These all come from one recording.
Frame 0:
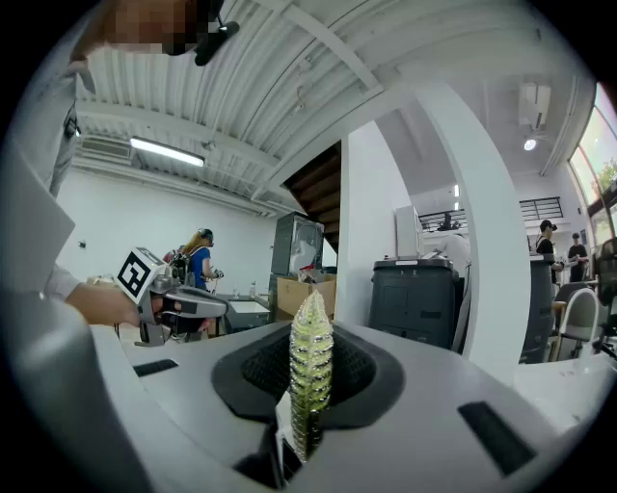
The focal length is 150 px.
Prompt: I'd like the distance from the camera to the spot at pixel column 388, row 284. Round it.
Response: approx. 0.9 m

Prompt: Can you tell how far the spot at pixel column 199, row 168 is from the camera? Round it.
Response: approx. 2.4 m

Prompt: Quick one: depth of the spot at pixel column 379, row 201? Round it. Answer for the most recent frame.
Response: approx. 1.7 m

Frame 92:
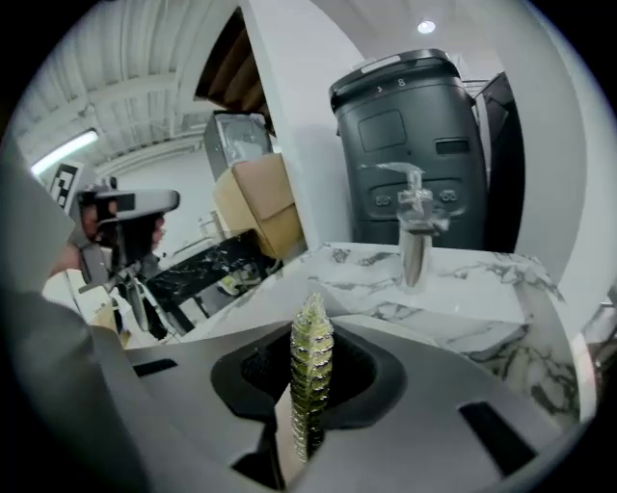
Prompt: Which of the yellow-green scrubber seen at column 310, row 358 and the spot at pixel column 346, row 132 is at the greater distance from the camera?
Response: the spot at pixel column 346, row 132

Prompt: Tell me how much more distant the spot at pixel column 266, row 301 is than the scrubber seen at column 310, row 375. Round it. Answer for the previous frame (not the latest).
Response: approx. 1.4 m

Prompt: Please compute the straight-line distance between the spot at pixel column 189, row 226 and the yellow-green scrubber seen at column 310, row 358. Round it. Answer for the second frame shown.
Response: approx. 3.5 m

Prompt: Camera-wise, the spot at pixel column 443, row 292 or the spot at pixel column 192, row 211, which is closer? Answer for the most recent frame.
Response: the spot at pixel column 443, row 292

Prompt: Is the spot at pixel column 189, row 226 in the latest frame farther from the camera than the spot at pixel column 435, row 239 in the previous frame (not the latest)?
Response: no

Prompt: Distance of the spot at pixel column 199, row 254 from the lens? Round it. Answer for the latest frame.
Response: approx. 0.5 m

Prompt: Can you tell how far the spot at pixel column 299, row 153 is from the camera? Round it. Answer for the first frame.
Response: approx. 1.8 m

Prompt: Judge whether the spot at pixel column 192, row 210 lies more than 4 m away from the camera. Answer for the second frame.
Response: no

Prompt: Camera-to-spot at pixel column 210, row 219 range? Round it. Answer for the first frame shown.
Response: approx. 3.1 m

